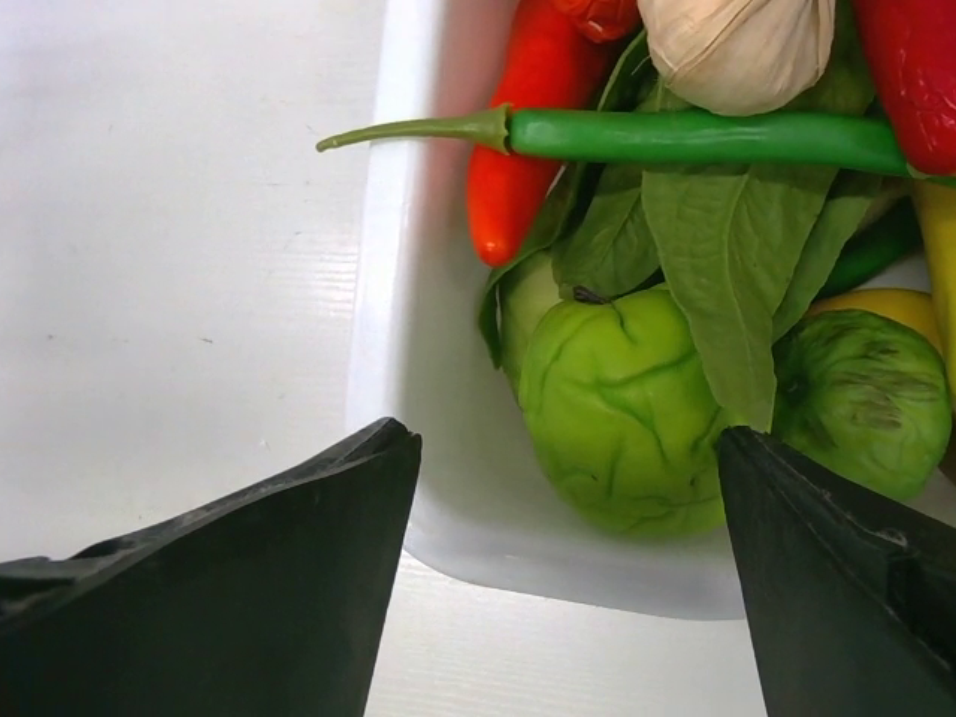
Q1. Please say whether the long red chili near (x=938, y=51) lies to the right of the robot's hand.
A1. yes

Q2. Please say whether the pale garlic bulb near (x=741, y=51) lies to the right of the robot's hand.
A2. yes

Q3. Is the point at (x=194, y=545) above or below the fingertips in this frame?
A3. below

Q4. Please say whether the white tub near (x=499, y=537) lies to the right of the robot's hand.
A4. no

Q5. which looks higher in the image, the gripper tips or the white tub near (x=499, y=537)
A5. the gripper tips

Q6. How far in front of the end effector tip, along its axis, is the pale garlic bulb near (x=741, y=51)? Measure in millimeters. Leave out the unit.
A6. 61

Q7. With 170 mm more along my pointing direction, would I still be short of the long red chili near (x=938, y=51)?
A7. no

